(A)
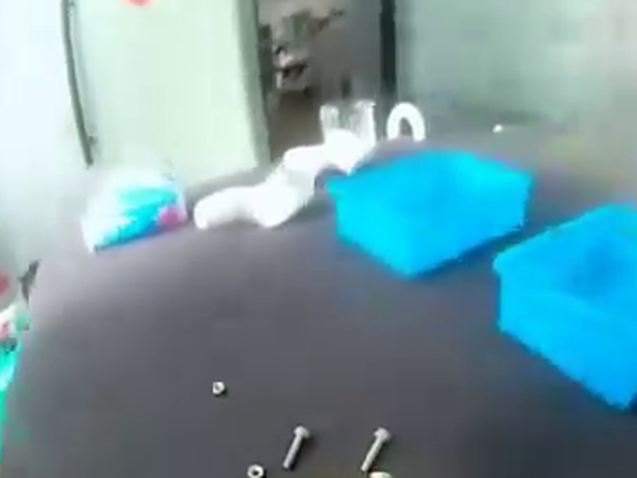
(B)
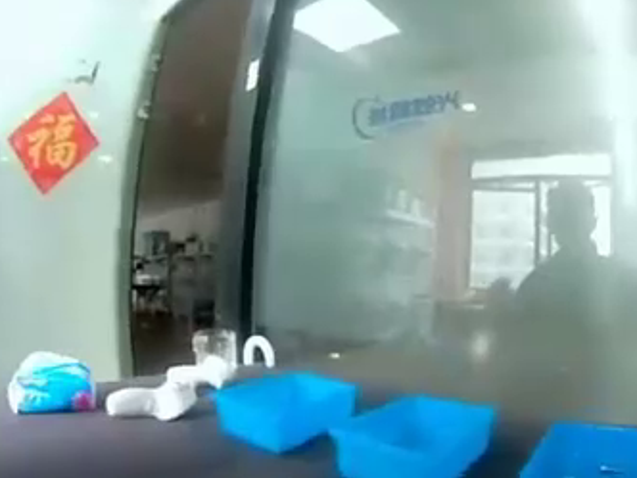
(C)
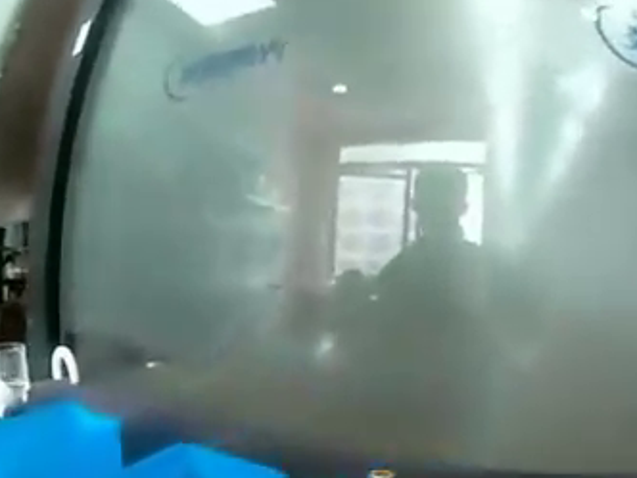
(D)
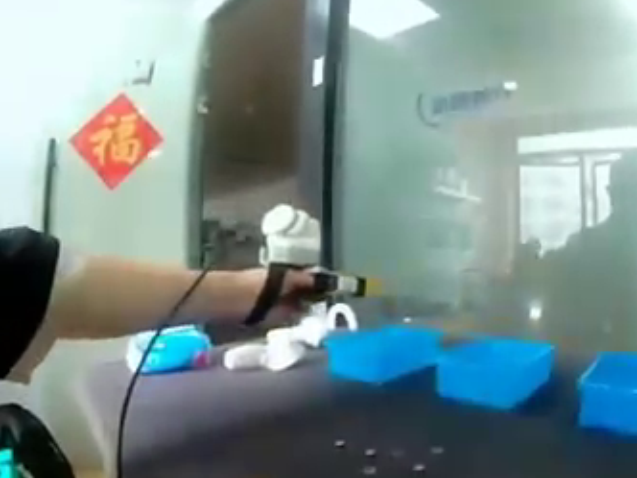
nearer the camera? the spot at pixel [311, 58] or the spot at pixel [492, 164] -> the spot at pixel [492, 164]
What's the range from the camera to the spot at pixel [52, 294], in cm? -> around 31.6 cm
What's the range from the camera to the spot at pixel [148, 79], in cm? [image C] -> around 67.9 cm
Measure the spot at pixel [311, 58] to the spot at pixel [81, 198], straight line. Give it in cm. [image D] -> around 115.1 cm
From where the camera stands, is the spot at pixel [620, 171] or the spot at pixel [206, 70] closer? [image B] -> the spot at pixel [620, 171]
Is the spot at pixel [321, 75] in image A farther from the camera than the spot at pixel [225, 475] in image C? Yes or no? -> yes
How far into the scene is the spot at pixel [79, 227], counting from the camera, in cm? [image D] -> around 157.7 cm
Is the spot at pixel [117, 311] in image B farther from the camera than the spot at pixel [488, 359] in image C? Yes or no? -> yes
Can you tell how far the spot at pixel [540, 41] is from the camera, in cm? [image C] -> around 39.1 cm
